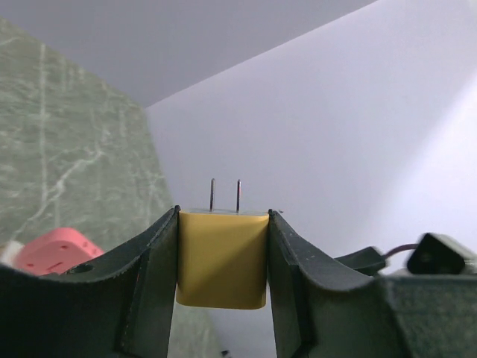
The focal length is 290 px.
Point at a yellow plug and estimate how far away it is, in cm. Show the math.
Position in the image: (222, 242)
Endpoints: (179, 242), (265, 245)
Size in the image = √((265 − 179)² + (245 − 242)²) = 86 px
True size ≈ 3.8 cm
Depth = focal length × true size / size in the image = 290 × 3.8 / 86 = 12.8 cm
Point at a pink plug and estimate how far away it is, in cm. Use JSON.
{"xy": [62, 249], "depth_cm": 25.8}
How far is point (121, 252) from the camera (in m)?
0.089
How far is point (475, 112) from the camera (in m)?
0.684
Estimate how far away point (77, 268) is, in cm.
7.6
